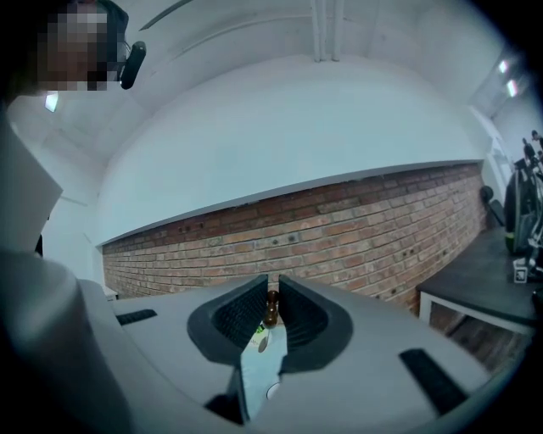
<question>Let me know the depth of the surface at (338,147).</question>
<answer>524 millimeters.</answer>
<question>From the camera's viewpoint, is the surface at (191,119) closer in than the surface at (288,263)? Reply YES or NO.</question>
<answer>NO.</answer>
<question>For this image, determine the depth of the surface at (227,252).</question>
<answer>668 millimeters.</answer>
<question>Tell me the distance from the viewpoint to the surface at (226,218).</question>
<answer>708 millimeters.</answer>
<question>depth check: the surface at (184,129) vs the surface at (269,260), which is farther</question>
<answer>The surface at (184,129).</answer>
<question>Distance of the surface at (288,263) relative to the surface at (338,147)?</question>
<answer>602 millimeters.</answer>
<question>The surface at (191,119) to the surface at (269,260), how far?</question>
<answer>1230 millimeters.</answer>
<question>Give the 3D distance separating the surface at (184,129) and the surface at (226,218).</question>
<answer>837 millimeters.</answer>
